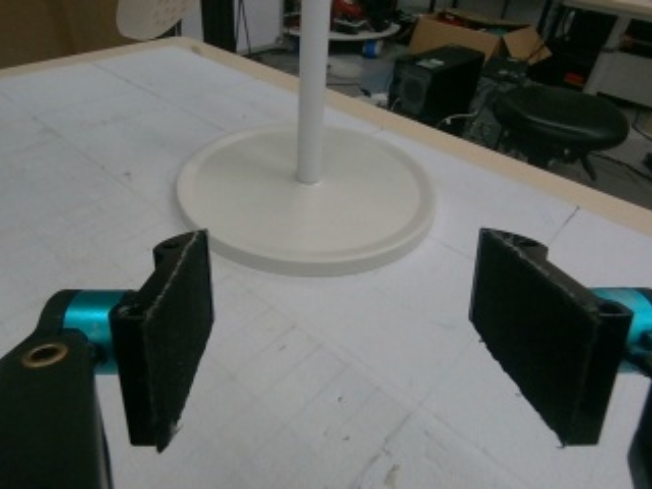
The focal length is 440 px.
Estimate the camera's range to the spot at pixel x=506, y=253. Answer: 0.093 meters.
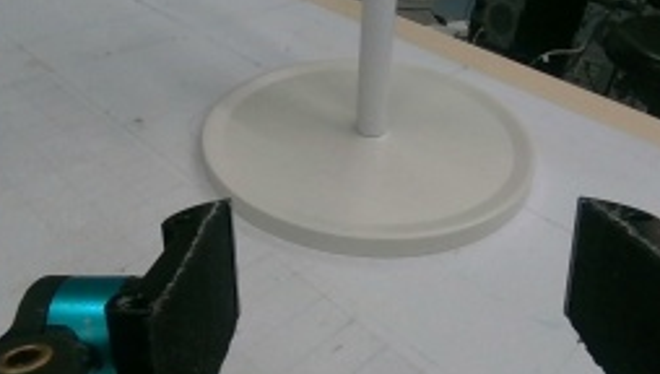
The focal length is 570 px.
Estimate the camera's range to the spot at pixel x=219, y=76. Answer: 0.441 meters.
